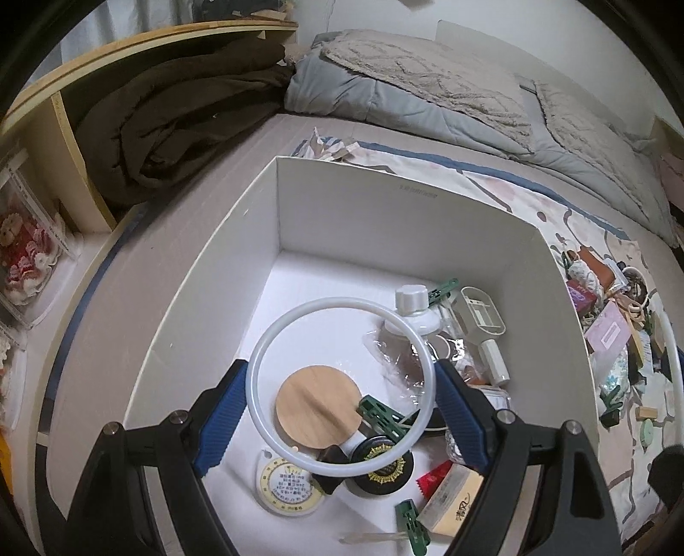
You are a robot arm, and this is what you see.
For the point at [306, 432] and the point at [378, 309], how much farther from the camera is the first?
About 1.8 inches
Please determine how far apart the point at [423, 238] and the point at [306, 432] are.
About 7.9 inches
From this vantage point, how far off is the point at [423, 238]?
About 9.5 inches
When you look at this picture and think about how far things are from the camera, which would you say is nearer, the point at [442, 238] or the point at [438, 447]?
The point at [438, 447]
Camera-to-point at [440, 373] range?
About 3.9 inches
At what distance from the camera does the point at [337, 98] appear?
About 21.4 inches
